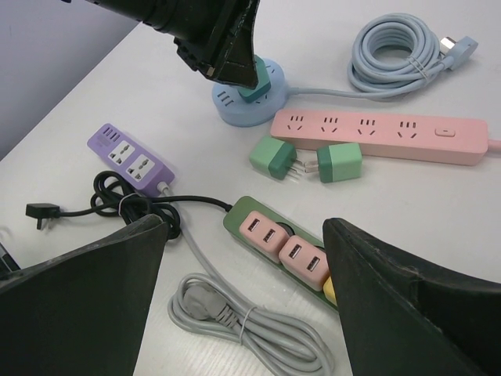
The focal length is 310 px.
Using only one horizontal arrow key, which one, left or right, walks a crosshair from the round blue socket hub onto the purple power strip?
left
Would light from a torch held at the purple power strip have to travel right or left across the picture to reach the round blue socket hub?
right
